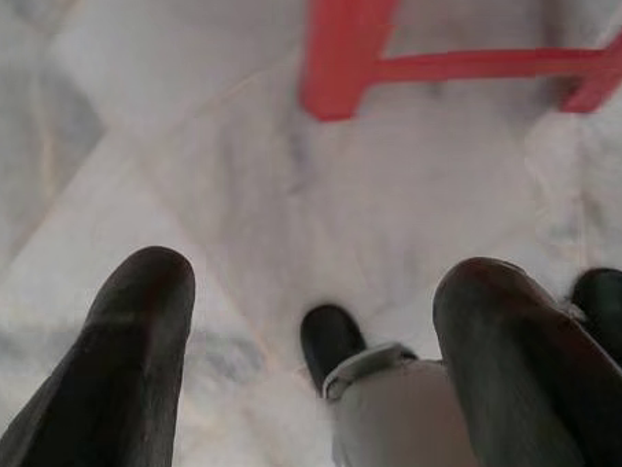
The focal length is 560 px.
What distance is the point at (565, 203) from the camera at, in inches? No need to be exact. Format: JSON
Answer: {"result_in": 26}
Of the two, the point at (457, 377) and the point at (231, 61), which is closest to the camera? Format: JSON
Answer: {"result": "point at (457, 377)"}
Depth of the point at (534, 263) from the viewer, in inches? No need to be exact. Format: JSON
Answer: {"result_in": 26}
how far the point at (6, 133) from the point at (534, 263)
Answer in inches. No need to be exact. Format: JSON
Answer: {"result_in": 26}
Could you work out the distance between the point at (231, 61) and the point at (565, 203), in inches? No need to be exact. Format: JSON
Answer: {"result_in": 17}
